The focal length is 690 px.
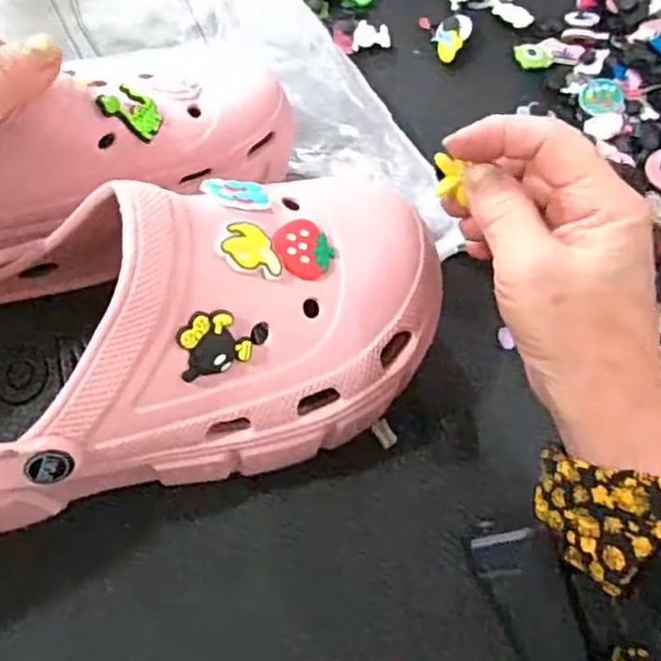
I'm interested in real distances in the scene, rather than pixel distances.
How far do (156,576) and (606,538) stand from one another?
0.183 meters

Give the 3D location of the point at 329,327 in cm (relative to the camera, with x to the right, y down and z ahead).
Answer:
(-0.1, -0.3, 27.9)

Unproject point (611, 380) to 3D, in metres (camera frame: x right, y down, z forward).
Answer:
(0.097, 0.015, 0.247)

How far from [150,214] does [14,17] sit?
25.6 cm

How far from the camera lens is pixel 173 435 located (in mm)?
265

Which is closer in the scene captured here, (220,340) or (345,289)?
(220,340)

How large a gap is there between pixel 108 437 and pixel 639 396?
0.617ft

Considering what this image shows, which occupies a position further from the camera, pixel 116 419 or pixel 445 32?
pixel 445 32

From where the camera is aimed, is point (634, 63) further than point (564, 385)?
Yes

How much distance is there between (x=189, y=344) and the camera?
0.819ft

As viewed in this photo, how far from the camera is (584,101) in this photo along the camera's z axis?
43.3cm

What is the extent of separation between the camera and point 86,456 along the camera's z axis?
25.3 centimetres

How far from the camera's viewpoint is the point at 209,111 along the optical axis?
0.318 metres

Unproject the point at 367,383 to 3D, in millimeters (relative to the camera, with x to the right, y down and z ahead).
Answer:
(15, 20, 288)

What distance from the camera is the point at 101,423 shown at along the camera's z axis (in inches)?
9.81

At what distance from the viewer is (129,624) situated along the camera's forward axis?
30.5 centimetres

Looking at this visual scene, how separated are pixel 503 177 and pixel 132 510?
0.708 ft

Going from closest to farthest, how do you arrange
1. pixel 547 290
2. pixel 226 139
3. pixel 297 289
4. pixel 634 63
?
1. pixel 547 290
2. pixel 297 289
3. pixel 226 139
4. pixel 634 63

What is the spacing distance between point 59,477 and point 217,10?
12.72 inches

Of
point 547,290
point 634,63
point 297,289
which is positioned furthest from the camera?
point 634,63

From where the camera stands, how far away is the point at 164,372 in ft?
0.823

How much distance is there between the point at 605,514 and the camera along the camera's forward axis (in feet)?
0.820

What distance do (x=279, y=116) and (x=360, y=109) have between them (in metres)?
0.080
